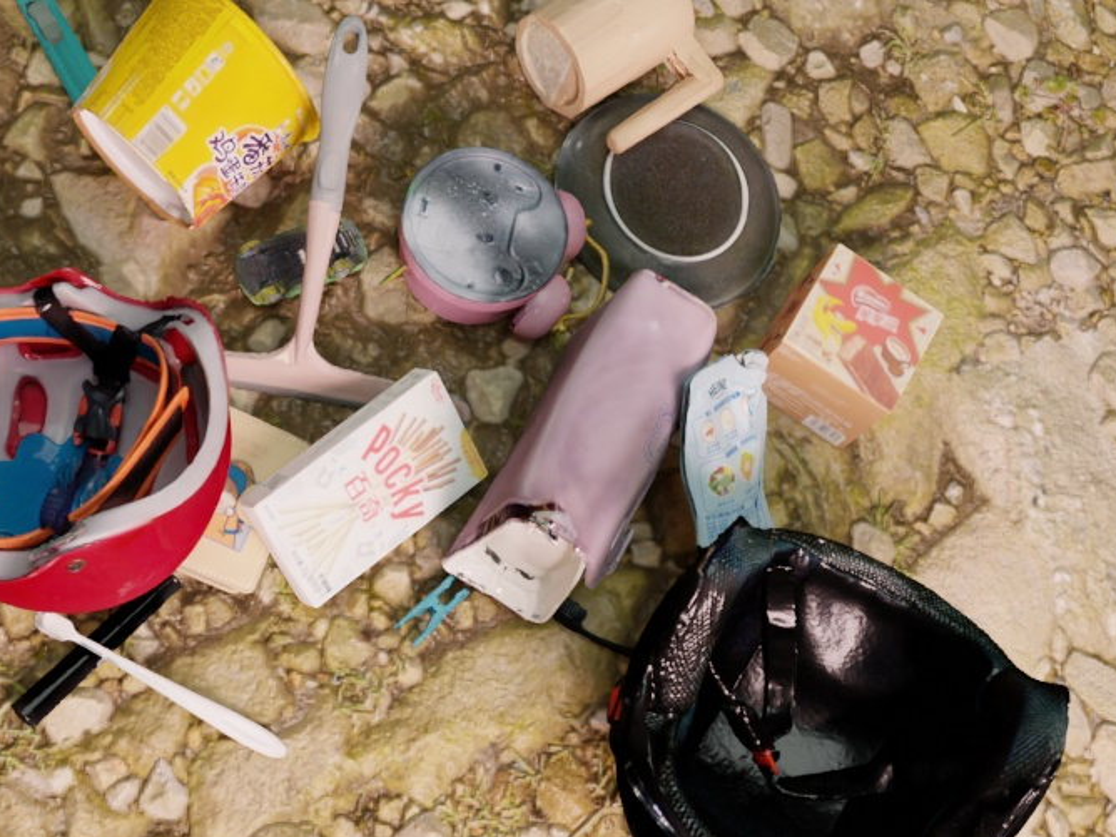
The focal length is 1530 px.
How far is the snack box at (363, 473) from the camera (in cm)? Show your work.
Edges: (271, 556), (460, 417)
Real span ≈ 15.5 cm
Span in the image = √((460 - 271)² + (556 - 417)²) = 235 px
Distance = focal length · real span / span in the image = 1530 · 15.5 / 235 = 100.9 cm
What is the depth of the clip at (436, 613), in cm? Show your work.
Edges: (411, 647), (470, 588)
Real span ≈ 5.6 cm
Span in the image = √((470 - 411)² + (647 - 588)²) = 83 px
Distance = focal length · real span / span in the image = 1530 · 5.6 / 83 = 103.2 cm
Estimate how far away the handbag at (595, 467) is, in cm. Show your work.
Edges: (688, 292), (505, 607)
Real span ≈ 23.7 cm
Span in the image = √((688 - 505)² + (607 - 292)²) = 364 px
Distance = focal length · real span / span in the image = 1530 · 23.7 / 364 = 99.6 cm
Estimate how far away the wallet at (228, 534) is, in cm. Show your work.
Edges: (270, 424), (215, 589)
Real span ≈ 11.4 cm
Span in the image = √((270 - 215)² + (589 - 424)²) = 174 px
Distance = focal length · real span / span in the image = 1530 · 11.4 / 174 = 100.2 cm
